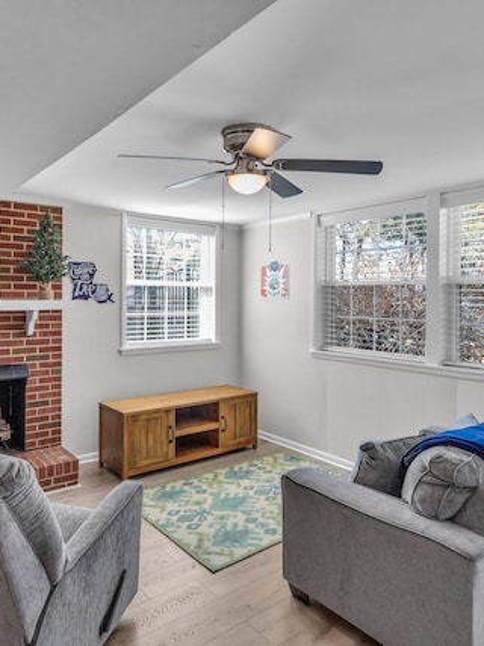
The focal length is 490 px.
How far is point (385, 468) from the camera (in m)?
2.238
